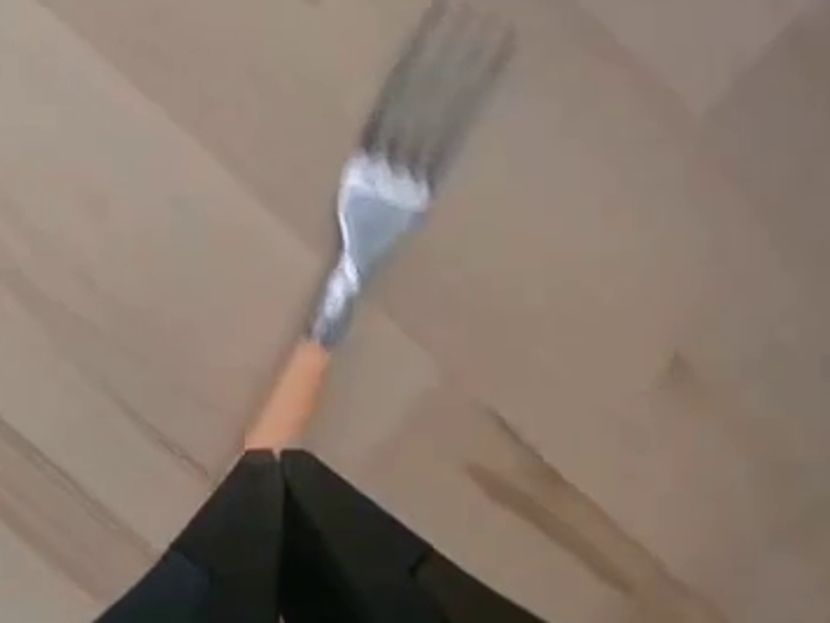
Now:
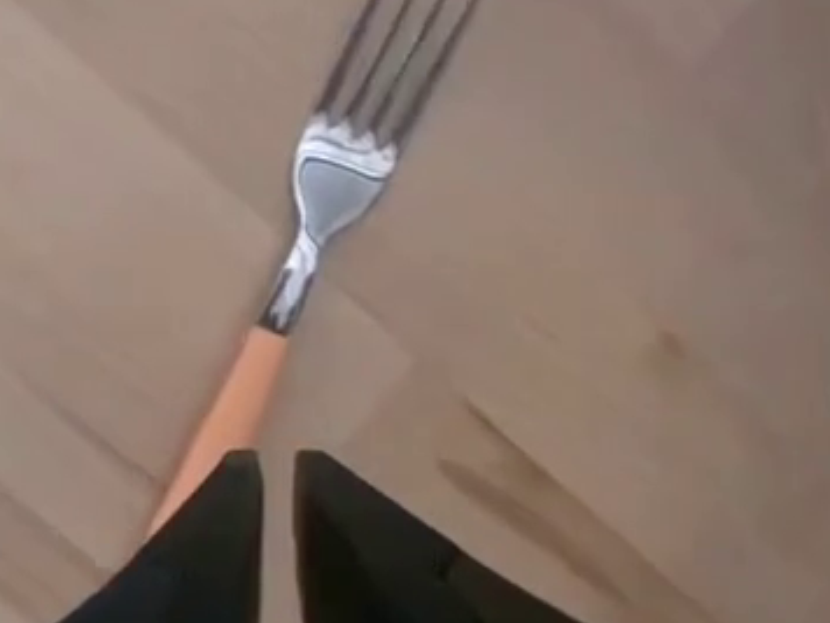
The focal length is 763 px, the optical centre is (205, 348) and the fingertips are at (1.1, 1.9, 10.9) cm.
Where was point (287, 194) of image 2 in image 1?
[332, 222]
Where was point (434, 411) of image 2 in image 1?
[462, 419]
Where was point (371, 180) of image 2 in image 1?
[408, 212]
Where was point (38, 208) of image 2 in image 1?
[113, 235]
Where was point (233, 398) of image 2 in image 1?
[282, 403]
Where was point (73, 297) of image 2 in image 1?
[141, 313]
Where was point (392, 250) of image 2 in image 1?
[426, 270]
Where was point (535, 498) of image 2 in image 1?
[555, 502]
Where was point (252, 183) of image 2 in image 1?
[301, 212]
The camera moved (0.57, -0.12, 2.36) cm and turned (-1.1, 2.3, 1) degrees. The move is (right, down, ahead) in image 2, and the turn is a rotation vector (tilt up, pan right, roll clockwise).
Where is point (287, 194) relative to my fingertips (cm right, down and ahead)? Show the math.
Match in image 1: (332, 222)
Lens distortion: small
With the camera's turn undone = (332, 222) rotated by (1.1, -2.3, -1) degrees = (299, 206)
Parallax in x = 299 - 287 = 12 px
Pixels from centre = 299 - 205 = 94 px
Depth = (focal length * move right - pixels from centre * move ahead) / parallax = (763 * 0.57 - 94 * 2.36) / 12 = (434.91 - 221.84) / 12 = 213.07 / 12 = 17.8 cm
Right of the camera = (x - centre x) * depth / focal length = (287 - 205) * 17.8 / 763 = 1.9 cm
Down from the camera = (y - centre y) * depth / focal length = (194 - 348) * 17.8 / 763 = -3.6 cm
Offset = (right, down, depth) - fingertips = (1.9, -3.6, 17.8) - (1.1, 1.9, 10.9) = (0.8, -5.5, 6.9) cm
Between the fingers? no
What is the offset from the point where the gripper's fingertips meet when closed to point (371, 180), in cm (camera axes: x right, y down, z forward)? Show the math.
Match in image 1: (408, 212)
Lens distortion: small, but the parallax is too slight for a reliable depth
Estimated depth ≈ 18.2 cm
Right of the camera = (x - centre x) * depth / focal length = (371 - 205) * 18.2 / 763 = 4.0 cm
Down from the camera = (y - centre y) * depth / focal length = (180 - 348) * 18.2 / 763 = -4.0 cm
Offset = (right, down, depth) - fingertips = (4.0, -4.0, 18.2) - (1.1, 1.9, 10.9) = (2.9, -5.9, 7.3) cm
Between the fingers? no
